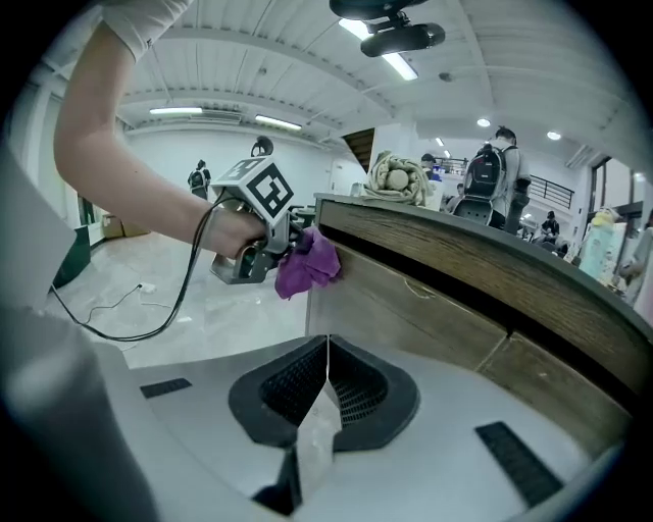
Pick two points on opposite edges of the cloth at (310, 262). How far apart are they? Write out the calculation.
True size ≈ 13.8 cm
Edges: (278, 293), (330, 244)
Size in pixels = √((330 − 278)² + (293 − 244)²) = 71 px
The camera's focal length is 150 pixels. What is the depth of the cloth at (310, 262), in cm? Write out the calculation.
Depth = focal length × true size ÷ size in pixels = 150 × 13.8 ÷ 71 = 29.2 cm
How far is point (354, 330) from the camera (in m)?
0.294
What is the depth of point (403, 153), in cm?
239.4
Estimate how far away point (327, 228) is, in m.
0.331
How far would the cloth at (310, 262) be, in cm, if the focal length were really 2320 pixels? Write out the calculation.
Depth = focal length × true size ÷ size in pixels = 2320 × 13.8 ÷ 71 = 450.9 cm
